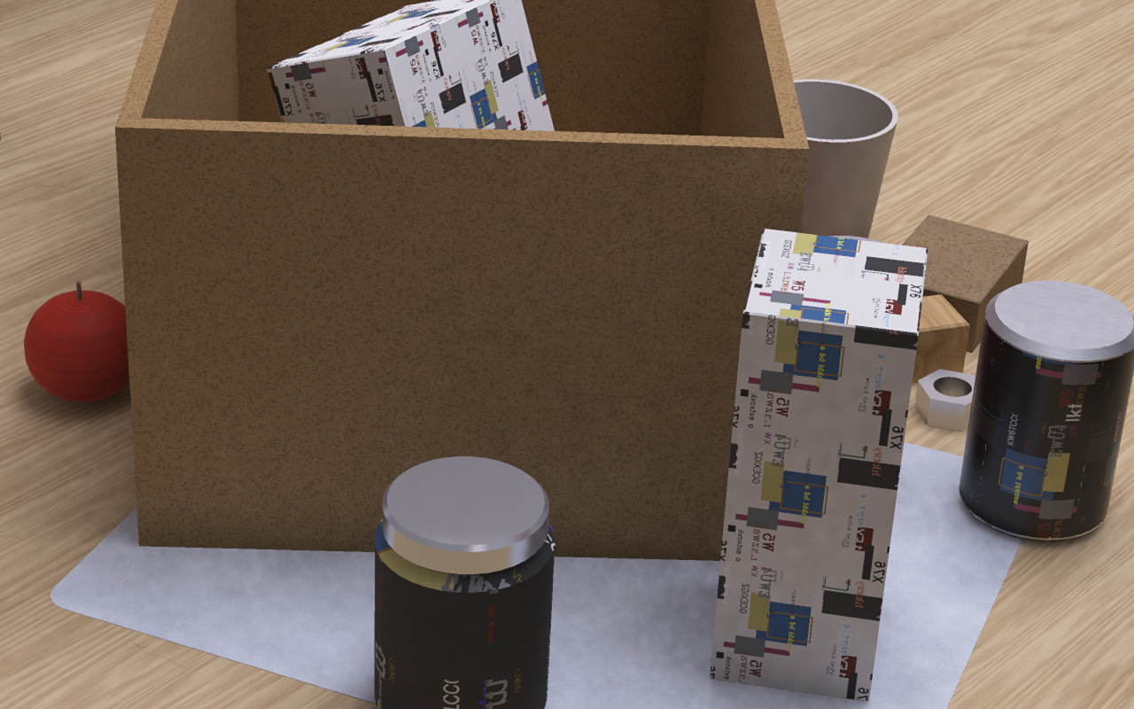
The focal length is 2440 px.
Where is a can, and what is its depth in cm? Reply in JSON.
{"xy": [1047, 410], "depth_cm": 115.4}
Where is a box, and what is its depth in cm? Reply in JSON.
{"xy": [815, 461], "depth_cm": 102.4}
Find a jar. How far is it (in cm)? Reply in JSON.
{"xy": [463, 588], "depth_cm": 99.3}
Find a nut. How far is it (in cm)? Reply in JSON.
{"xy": [945, 400], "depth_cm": 127.5}
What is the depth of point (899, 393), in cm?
100.0
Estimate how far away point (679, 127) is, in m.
1.483
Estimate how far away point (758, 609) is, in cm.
106.7
